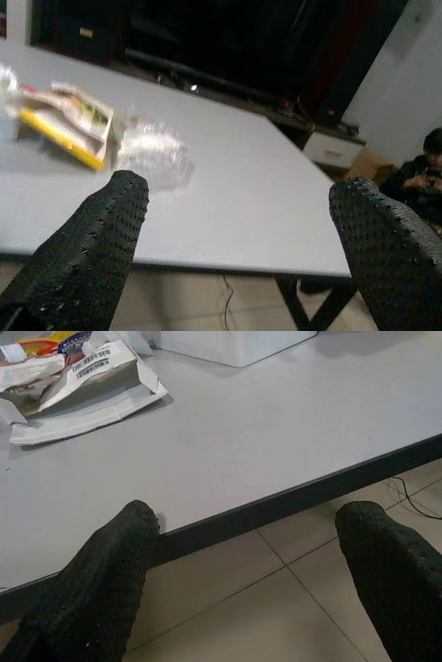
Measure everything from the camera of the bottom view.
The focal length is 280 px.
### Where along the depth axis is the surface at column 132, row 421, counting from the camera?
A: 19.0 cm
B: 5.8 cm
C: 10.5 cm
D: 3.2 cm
A: 19.0 cm

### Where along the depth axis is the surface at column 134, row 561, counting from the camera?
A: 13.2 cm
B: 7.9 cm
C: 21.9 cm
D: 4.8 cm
B: 7.9 cm

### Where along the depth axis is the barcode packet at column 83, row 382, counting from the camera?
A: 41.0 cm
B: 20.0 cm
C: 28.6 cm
B: 20.0 cm

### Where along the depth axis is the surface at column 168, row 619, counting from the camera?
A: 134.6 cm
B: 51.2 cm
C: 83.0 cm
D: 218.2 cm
C: 83.0 cm

